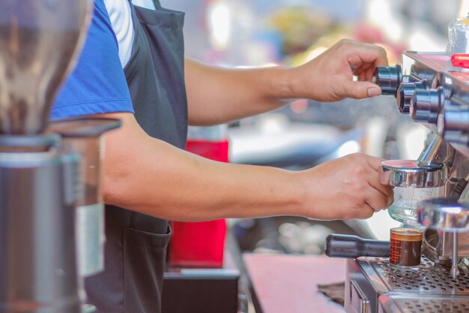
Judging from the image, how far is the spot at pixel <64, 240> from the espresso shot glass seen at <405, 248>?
0.65 m
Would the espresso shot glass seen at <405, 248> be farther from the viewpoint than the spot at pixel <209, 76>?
No
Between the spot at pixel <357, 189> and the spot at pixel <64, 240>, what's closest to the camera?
The spot at pixel <64, 240>
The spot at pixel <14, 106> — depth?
1.27 m
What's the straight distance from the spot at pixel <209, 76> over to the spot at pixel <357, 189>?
0.60 m
